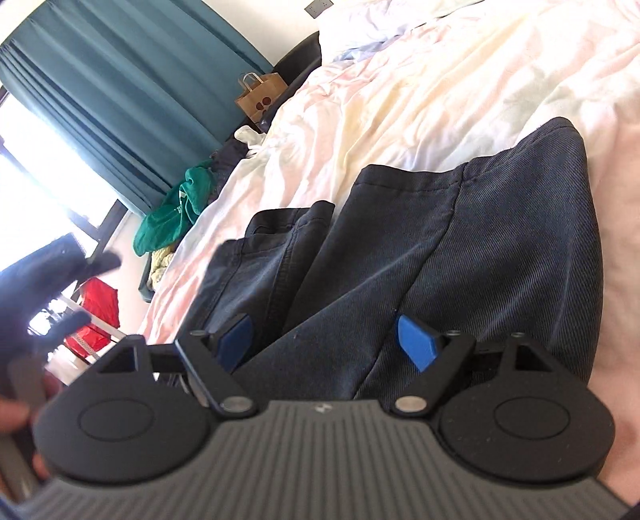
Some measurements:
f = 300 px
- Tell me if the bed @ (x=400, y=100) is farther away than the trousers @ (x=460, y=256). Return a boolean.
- True
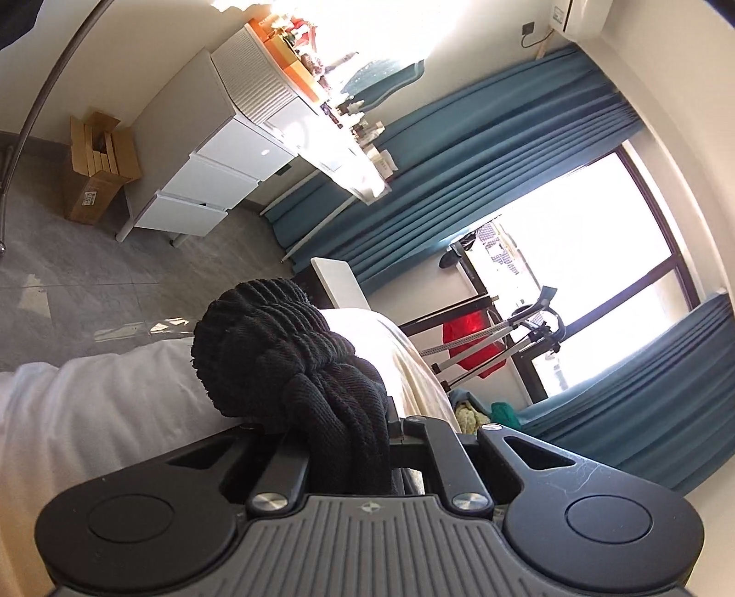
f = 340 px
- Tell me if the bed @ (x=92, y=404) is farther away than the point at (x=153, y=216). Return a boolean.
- False
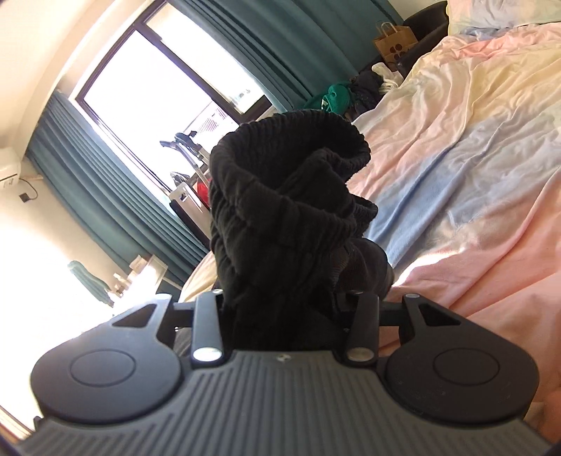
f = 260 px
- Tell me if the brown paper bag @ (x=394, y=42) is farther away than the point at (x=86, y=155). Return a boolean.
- False
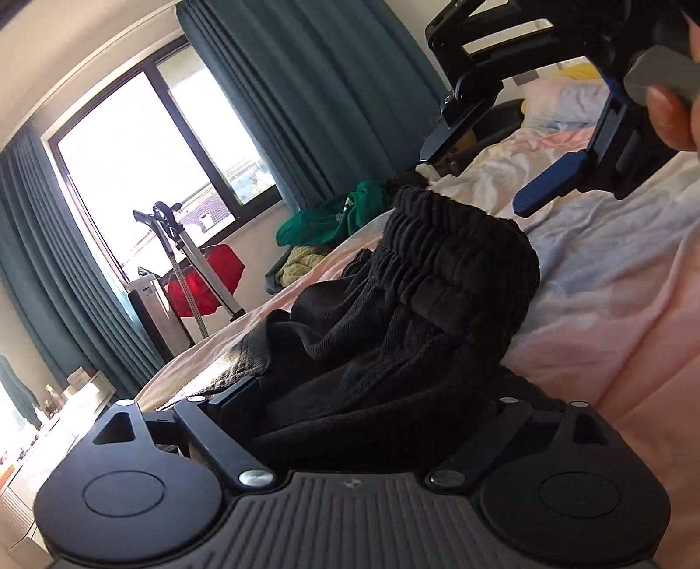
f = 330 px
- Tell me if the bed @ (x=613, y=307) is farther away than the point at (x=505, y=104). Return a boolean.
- False
